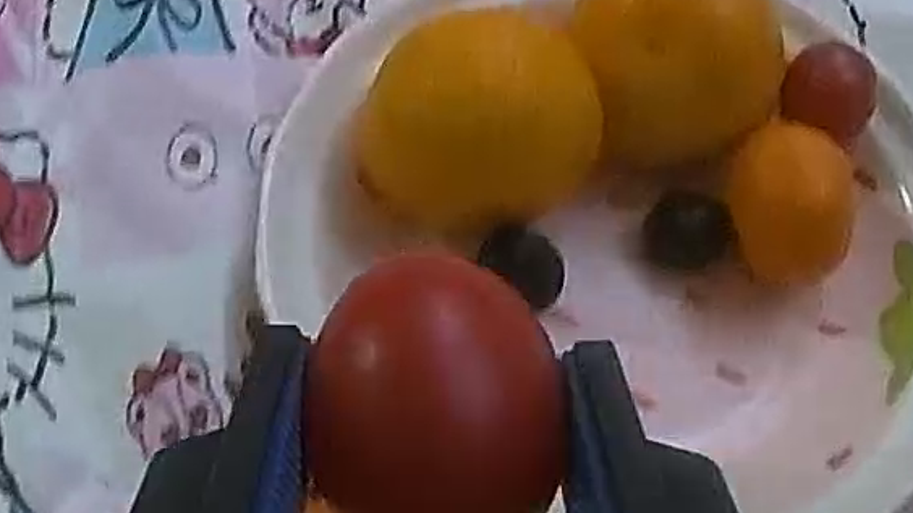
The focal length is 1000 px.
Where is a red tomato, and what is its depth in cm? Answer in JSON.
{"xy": [439, 408], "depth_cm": 10.2}
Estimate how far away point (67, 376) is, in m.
0.238
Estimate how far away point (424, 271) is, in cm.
11.3
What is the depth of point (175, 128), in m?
0.271
